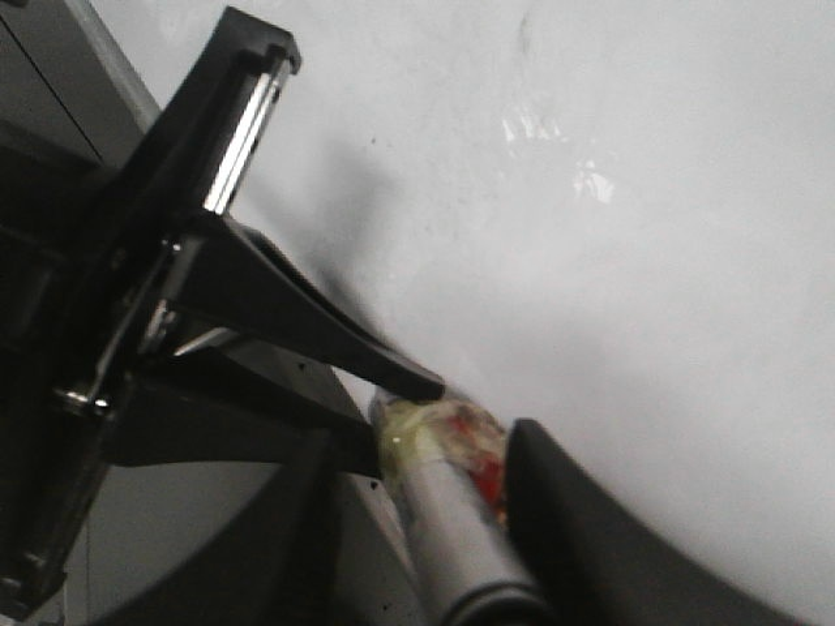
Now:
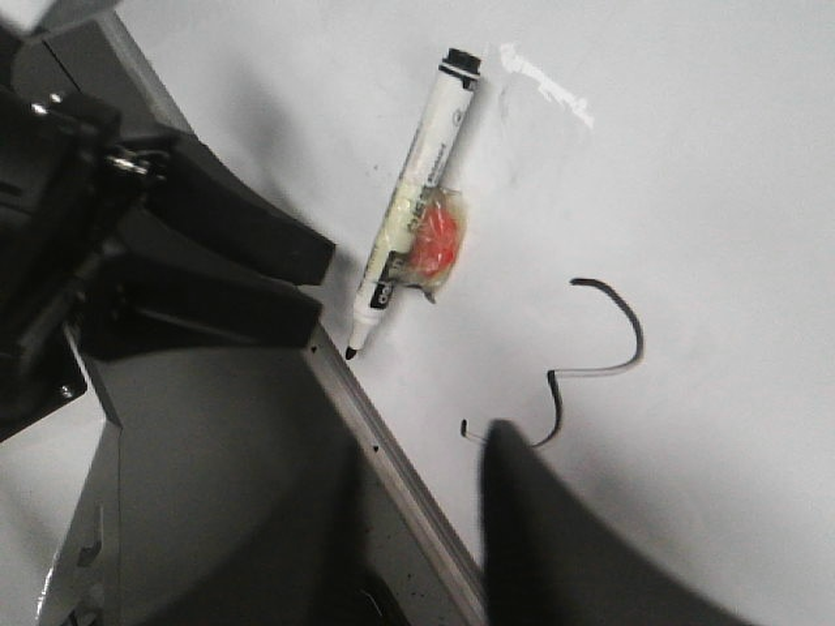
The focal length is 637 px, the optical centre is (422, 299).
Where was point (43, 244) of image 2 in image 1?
moved
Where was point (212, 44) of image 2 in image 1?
[198, 41]
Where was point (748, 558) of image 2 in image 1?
out of view
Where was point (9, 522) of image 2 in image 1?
out of view
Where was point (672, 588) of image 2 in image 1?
on the gripper
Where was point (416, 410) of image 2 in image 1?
hidden
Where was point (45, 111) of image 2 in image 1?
moved
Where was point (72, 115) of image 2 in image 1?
moved
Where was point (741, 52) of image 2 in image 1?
out of view
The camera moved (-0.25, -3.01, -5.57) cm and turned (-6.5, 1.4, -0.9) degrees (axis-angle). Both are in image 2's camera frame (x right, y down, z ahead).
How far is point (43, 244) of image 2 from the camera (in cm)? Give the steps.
Same point in image 1: it moved, so can't triangulate
Estimated depth: about 18.1 cm
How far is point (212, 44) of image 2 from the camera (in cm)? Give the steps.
Same point in image 1: (198, 41)
Lens distortion: small
With the camera's turn undone = (198, 41) rotated by (6.5, -1.4, 0.9) degrees = (172, -54)
Disparity in y = -54 - 44 = -98 px
Pixels from centre = -54 - 299 = -353 px
Depth = (focal length * move down - pixels from centre * move ahead) / disparity = (637 * (-3.01) - (-353) * (-5.57)) / (-98) = (-1917.37 - 1966.21) / (-98) = -3883.58 / (-98) = 39.6 cm
